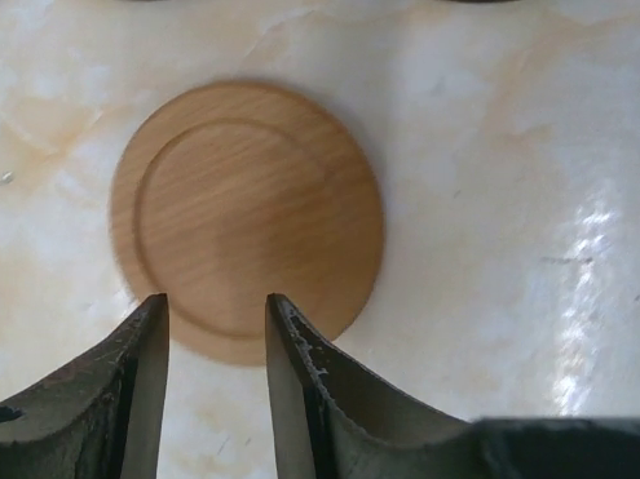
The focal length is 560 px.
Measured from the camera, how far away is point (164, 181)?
0.573 feet

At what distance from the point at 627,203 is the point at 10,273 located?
0.20 meters

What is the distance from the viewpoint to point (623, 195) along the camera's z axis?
0.16 metres

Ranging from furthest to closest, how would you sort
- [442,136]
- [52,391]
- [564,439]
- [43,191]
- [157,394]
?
[43,191], [442,136], [157,394], [52,391], [564,439]

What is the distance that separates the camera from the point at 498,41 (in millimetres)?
154

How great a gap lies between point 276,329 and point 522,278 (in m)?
0.08

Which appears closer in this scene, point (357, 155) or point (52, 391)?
point (52, 391)

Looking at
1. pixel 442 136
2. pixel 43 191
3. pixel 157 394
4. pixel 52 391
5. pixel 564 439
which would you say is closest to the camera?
pixel 564 439

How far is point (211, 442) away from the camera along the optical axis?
19.7 cm

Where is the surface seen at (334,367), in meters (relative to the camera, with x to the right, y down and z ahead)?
(0.002, 0.021, 0.096)

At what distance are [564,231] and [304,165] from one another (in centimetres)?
7.2

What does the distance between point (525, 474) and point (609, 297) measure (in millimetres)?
144

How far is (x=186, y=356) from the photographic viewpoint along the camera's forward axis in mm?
192

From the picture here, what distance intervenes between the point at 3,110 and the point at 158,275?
84 millimetres

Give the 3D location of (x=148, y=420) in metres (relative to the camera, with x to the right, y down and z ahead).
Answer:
(-0.033, 0.034, 0.103)

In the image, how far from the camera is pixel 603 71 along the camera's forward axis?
152 millimetres

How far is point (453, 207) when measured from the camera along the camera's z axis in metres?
0.17

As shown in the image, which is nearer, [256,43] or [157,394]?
[157,394]

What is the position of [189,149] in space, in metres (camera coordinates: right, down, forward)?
(-0.041, -0.028, 0.171)

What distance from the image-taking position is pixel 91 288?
194mm

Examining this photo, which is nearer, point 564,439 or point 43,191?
point 564,439

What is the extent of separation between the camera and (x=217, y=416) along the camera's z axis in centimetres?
19.5

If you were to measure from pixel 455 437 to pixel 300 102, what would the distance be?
0.13 meters
